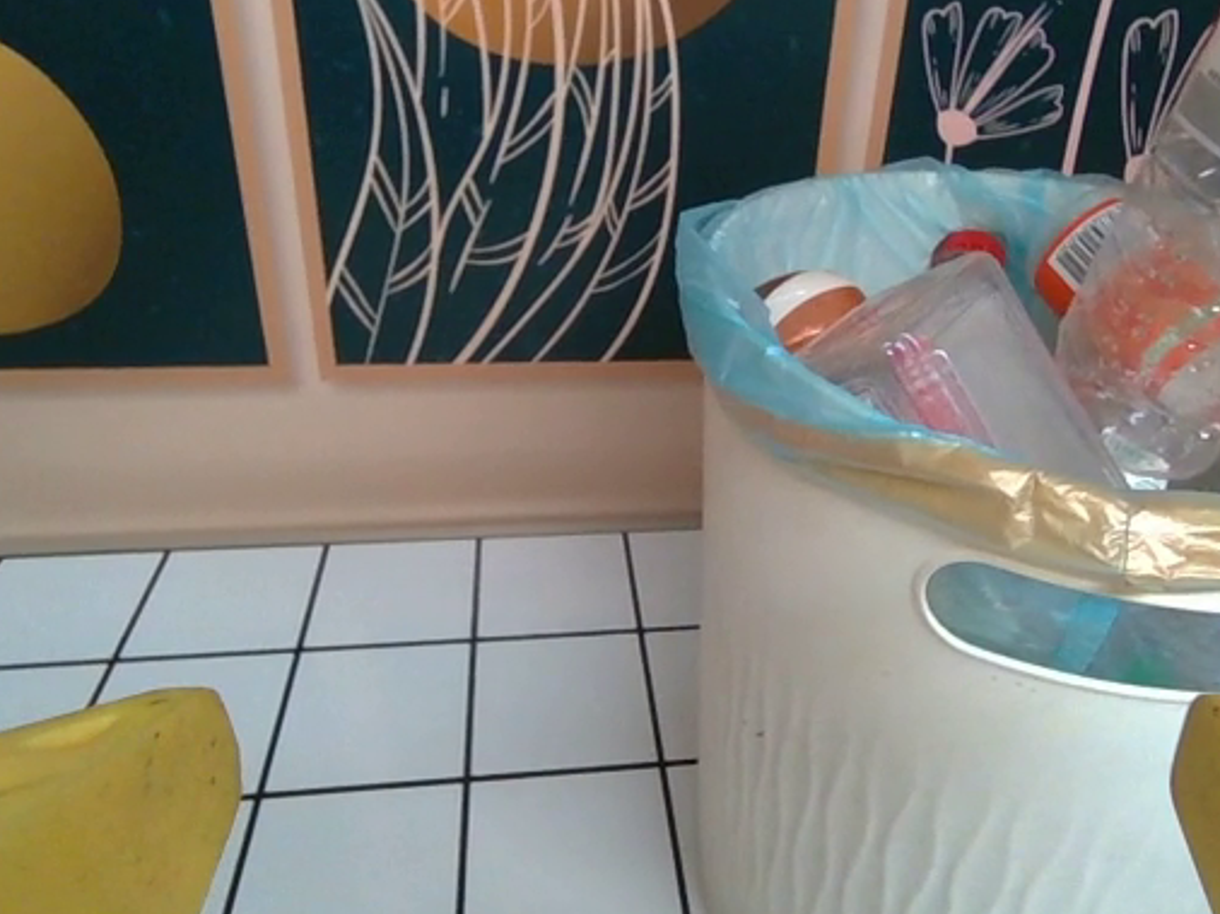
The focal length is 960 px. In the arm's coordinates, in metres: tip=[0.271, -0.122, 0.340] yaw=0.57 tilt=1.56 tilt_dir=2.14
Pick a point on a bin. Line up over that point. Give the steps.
Bin: pixel (924, 797)
Where the gripper would land: below the image
Offset right in the image ≈ 0.079 m
Offset up in the image ≈ 0.127 m
Image right, in the arm's axes = (cos(yaw), sin(yaw)) = (cos(0.57), sin(0.57)) = (0.842, 0.540)
Image up, in the arm's axes = (-sin(yaw), cos(yaw)) = (-0.540, 0.842)
Move = offset right × image right + offset up × image up = 0.079 × (0.842, 0.540) + 0.127 × (-0.540, 0.842) = (-0.002, 0.150) m
Target = tip + move = (0.271, -0.122) + (-0.002, 0.150) = (0.269, 0.028) m
Distance to move = √((-0.002)² + 0.150²) = 0.150 m
Lined up before the move (within 0.02 m)? 0.150 ≥ 0.02, so no
